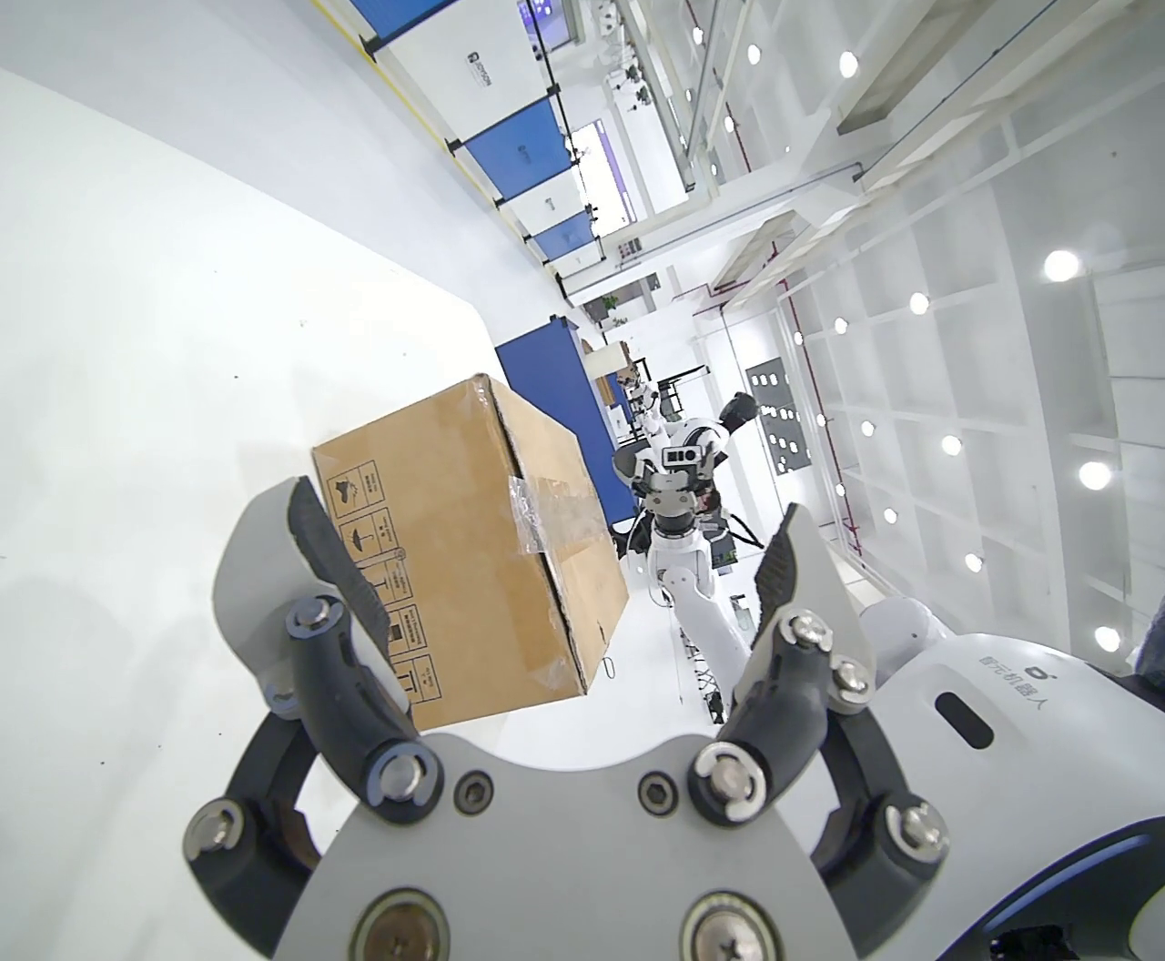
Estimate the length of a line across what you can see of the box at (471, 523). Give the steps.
Physical size ≈ 23.4 cm
Opposite edges: (421, 401), (545, 701)
Size in pixels = √((545 − 421)² + (701 − 401)²) = 325 px
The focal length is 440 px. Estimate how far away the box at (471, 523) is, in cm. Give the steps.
Depth = focal length × physical size ÷ size in pixels = 440 × 23.4 ÷ 325 = 31.7 cm
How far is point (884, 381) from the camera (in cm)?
558.4
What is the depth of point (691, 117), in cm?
579.0
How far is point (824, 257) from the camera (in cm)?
591.8
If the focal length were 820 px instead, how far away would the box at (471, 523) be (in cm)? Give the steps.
Depth = focal length × physical size ÷ size in pixels = 820 × 23.4 ÷ 325 = 59.0 cm
